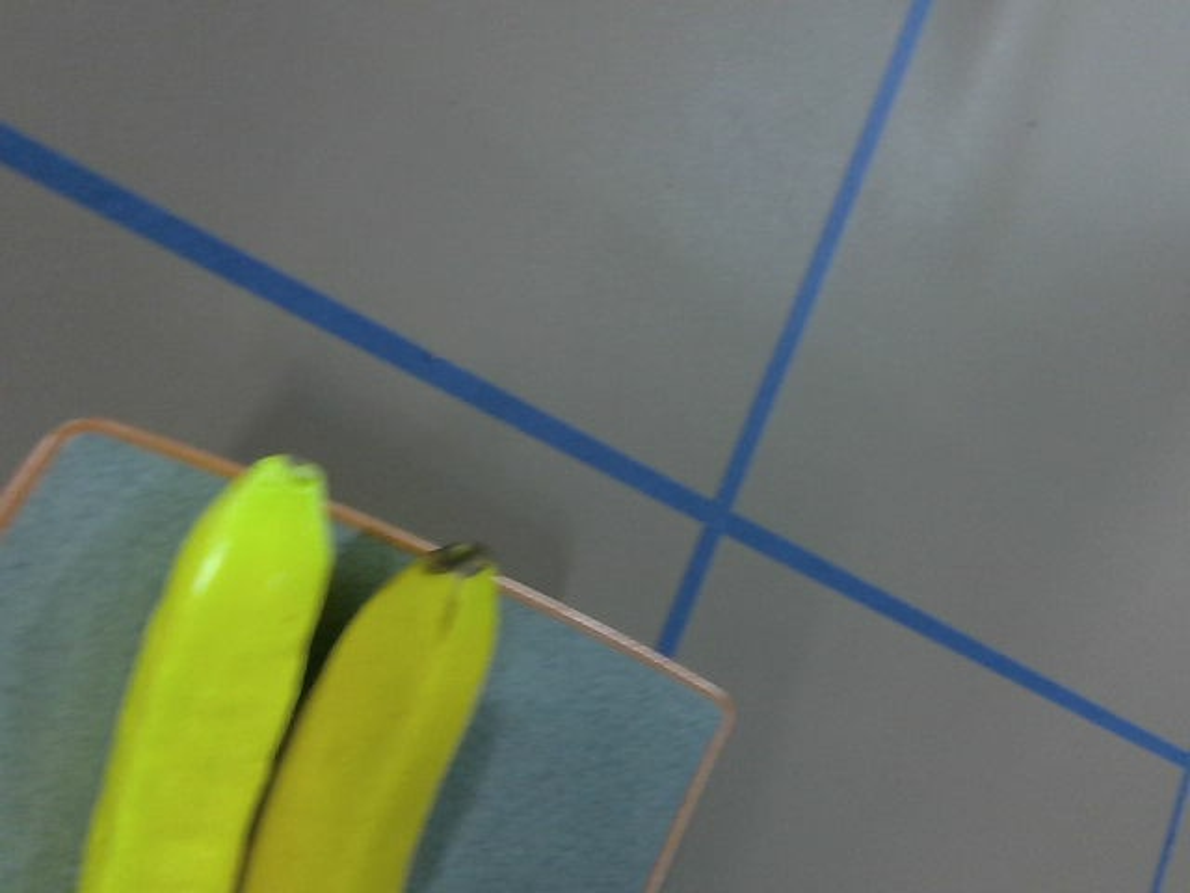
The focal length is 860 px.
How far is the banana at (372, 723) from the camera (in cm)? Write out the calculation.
Real span ≈ 3.9 cm
Endpoints: (309, 699), (453, 755)
Apparent span = √((453 - 309)² + (755 - 699)²) = 155 px
Distance from the camera = focal length · real span / apparent span = 860 · 3.9 / 155 = 21.6 cm
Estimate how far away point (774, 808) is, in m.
0.372
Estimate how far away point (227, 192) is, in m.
0.259
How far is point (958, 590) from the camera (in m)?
0.420
